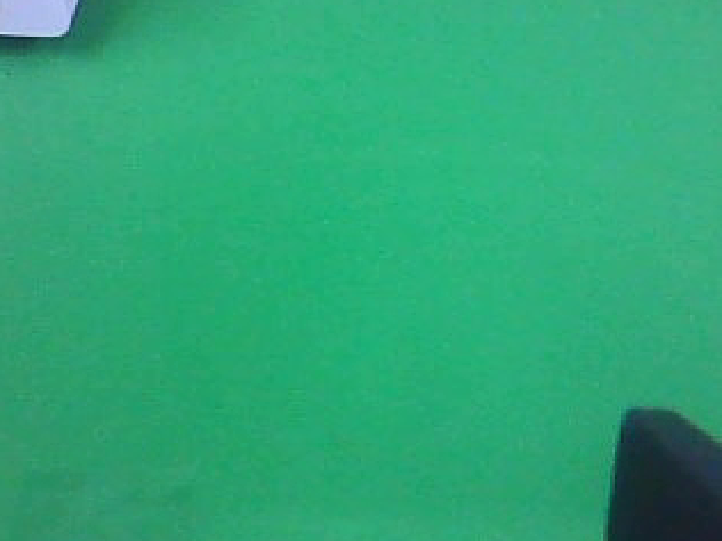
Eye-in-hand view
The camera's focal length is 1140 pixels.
<question>Give me the depth of point column 378, row 437. Tell me briefly.</question>
<answer>Roughly 409 millimetres from the viewpoint.</answer>
<question>Quick one: depth of point column 90, row 309? Tell me briefly.</question>
<answer>Maybe 435 millimetres.</answer>
<question>At what distance from the camera does point column 549, row 366 appear? Tell me briefly.</question>
<answer>It's roughly 432 millimetres from the lens.</answer>
<question>Is point column 179, row 402 nearer than 300 millimetres to the camera or not?</question>
<answer>No.</answer>
